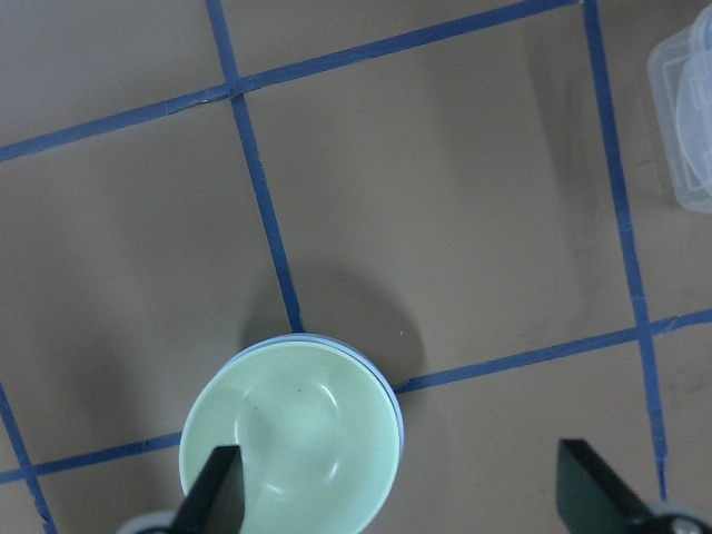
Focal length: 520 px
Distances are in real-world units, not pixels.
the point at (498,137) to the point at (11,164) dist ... 349 mm
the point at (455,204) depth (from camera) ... 368 mm
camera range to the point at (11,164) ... 372 mm
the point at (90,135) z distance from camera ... 368 mm
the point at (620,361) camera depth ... 383 mm
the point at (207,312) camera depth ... 386 mm
